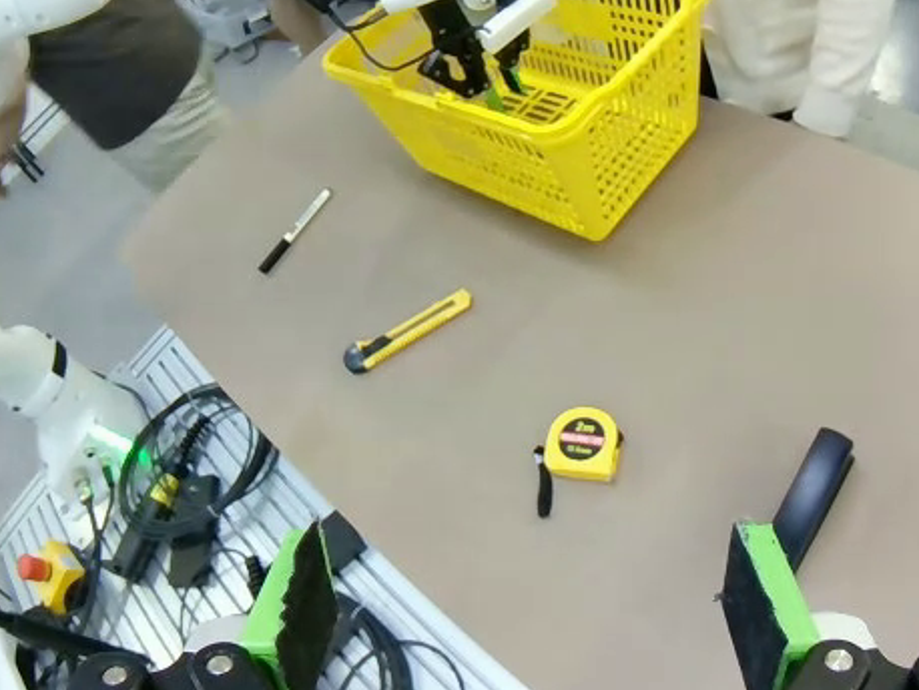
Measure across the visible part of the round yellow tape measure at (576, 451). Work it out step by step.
Physical size ≈ 7.4 cm
Edges: (540, 472), (617, 429)
Size in the image = √((617 - 540)² + (472 - 429)²) = 88 px
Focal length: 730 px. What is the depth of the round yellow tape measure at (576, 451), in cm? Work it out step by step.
Distance = focal length · physical size / size in the image = 730 · 7.4 / 88 = 61.4 cm
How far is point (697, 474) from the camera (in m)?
0.560
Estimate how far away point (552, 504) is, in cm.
58.5
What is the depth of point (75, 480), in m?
0.877
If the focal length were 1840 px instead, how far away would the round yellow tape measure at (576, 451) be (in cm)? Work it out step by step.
Distance = focal length · physical size / size in the image = 1840 · 7.4 / 88 = 154.7 cm
